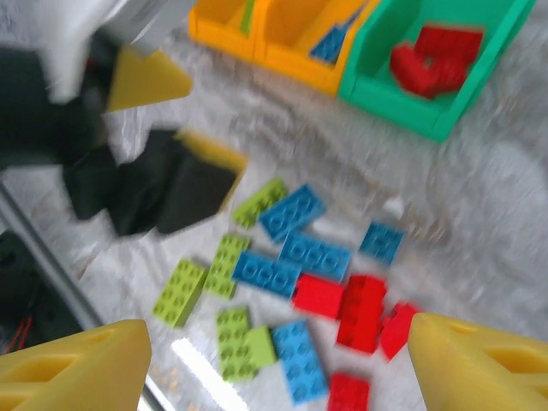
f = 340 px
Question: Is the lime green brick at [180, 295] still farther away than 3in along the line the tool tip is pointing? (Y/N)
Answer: Y

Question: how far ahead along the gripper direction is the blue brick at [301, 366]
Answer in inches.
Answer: 5.1in ahead.

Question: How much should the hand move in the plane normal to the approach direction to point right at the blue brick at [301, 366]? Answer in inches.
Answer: The alignment correction needed for the blue brick at [301, 366] in the gripper frame is 0.9in right and 6.9in down.

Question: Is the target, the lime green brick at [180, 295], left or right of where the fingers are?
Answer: Pretty sure it's left.

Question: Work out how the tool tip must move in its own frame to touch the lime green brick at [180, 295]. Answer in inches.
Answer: It's 3.8in left, 6.1in down and 7.8in forward in the gripper's frame.

